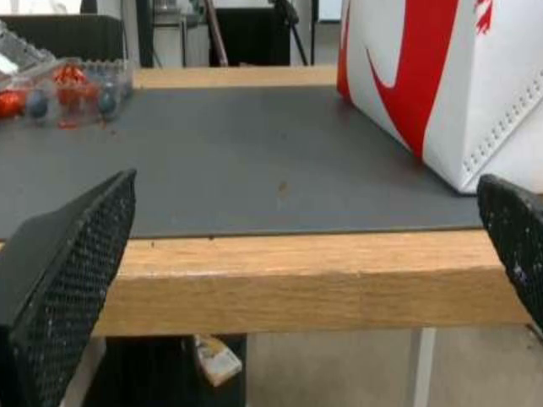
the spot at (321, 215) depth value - 22 cm
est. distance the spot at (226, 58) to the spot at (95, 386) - 187 cm
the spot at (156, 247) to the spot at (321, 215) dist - 9 cm
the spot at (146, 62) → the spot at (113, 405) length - 84 cm
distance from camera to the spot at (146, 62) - 143 cm
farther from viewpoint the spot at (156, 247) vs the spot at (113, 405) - the spot at (113, 405)
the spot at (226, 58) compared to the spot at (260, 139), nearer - the spot at (260, 139)
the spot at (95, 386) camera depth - 117 cm
